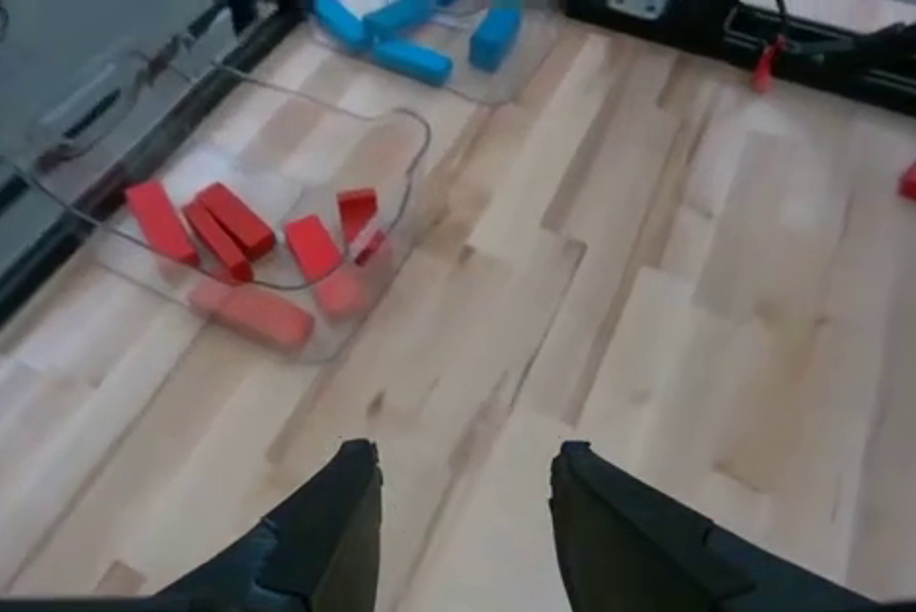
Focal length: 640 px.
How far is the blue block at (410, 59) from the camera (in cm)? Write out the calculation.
True span ≈ 7.9 cm
Edges: (375, 46), (450, 74)
Span in pixels = √((450 - 375)² + (74 - 46)²) = 80 px
Depth = focal length · true span / span in pixels = 640 · 7.9 / 80 = 63.2 cm
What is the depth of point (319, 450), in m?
0.417
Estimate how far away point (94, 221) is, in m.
0.504
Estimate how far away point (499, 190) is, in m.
0.531
